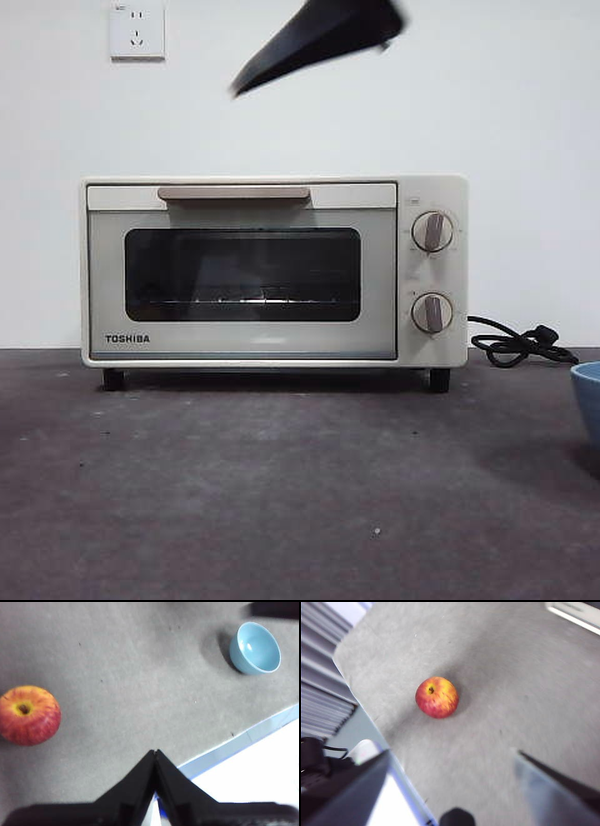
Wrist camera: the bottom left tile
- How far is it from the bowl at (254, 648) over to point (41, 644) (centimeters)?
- 45.9 cm
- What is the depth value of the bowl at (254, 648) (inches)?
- 21.6 in
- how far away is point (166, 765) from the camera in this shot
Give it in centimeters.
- 10.9 cm
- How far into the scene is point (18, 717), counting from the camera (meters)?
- 0.276 m
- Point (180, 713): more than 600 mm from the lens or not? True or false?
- false
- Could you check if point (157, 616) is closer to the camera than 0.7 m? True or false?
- true
